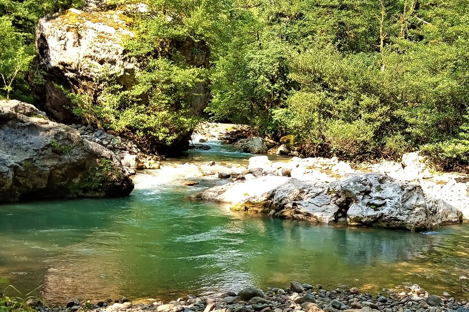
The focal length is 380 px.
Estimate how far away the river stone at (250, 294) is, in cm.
532.0
